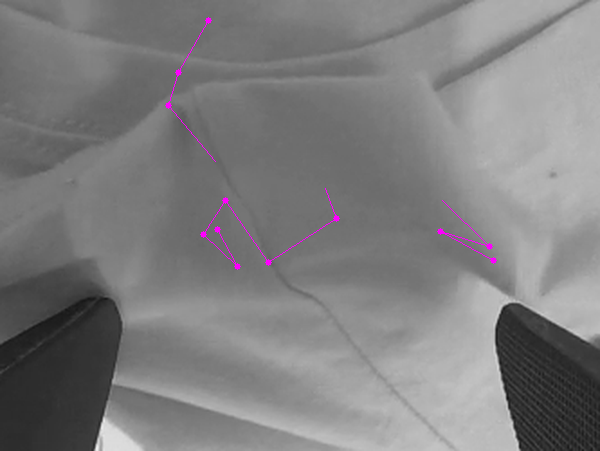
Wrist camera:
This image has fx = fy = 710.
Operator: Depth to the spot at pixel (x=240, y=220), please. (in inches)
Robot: Around 5.5 in.
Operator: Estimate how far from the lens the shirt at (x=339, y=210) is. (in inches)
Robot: Around 5.6 in.
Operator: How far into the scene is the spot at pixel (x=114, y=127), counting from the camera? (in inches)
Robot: Around 5.5 in.
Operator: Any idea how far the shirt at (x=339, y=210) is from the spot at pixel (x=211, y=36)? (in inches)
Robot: Around 1.6 in.
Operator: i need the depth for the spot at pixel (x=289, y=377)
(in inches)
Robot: Around 6.4 in.
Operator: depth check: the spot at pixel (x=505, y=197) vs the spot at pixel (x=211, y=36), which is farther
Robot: The spot at pixel (x=505, y=197).
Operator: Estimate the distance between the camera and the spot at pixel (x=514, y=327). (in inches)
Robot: Around 5.4 in.
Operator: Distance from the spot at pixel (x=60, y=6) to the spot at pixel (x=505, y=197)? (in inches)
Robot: Around 3.9 in.
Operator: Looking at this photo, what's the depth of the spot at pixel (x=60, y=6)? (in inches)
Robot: Around 5.0 in.
